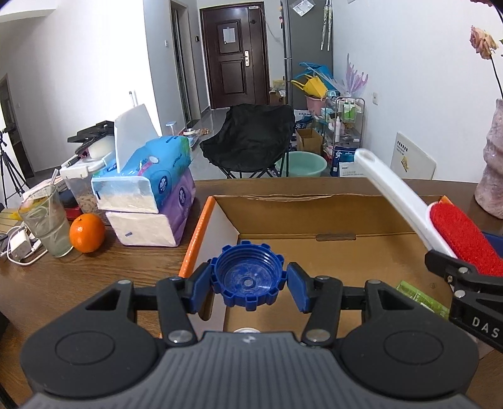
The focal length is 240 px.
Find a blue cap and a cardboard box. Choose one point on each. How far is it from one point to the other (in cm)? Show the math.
Blue cap: at (248, 274), depth: about 16.3 cm
Cardboard box: at (310, 141), depth: about 201.0 cm
Gap across the image: about 85.5 cm
Depth gap = 201.0 - 16.3 = 184.7 cm
Straight-line distance = sqrt(gap across the image^2 + depth gap^2) = sqrt(85.5^2 + 184.7^2) = 203.5 cm
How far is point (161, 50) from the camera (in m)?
2.17
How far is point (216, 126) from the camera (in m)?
3.31
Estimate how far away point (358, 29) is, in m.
1.36
